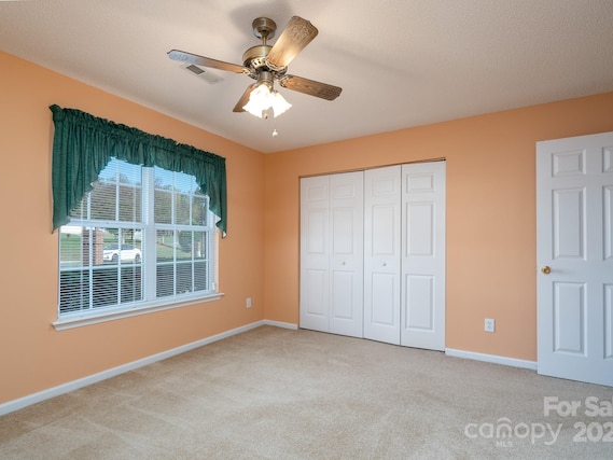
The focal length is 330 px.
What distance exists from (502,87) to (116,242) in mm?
3599

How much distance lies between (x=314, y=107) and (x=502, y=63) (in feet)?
5.13

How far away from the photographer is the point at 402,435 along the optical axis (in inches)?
79.2

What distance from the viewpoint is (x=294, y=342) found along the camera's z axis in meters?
3.91

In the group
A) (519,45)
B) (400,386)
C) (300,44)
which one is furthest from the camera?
(400,386)

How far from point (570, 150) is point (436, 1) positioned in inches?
77.4

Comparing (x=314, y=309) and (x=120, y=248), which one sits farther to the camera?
(x=314, y=309)

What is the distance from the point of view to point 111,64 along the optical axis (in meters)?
2.43

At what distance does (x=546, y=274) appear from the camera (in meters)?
2.90

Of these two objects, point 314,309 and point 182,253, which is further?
point 314,309

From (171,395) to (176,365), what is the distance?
2.13 ft

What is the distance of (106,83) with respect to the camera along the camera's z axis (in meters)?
2.74

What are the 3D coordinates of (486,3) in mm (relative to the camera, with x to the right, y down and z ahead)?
(977, -1229, 1784)

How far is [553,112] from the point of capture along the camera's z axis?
3029 mm

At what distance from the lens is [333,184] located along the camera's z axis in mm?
4328

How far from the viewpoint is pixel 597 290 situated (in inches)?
106

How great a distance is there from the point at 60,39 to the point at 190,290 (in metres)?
2.48

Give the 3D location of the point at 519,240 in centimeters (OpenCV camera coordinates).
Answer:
(204, 10, 314)

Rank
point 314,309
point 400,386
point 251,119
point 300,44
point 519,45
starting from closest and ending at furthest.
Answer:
point 300,44 → point 519,45 → point 400,386 → point 251,119 → point 314,309

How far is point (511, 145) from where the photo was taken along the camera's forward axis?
3192mm

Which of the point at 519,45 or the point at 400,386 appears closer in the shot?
the point at 519,45

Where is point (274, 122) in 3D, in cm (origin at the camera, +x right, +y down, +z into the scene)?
(-35, -116, 356)

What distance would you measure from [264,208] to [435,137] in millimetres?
2452
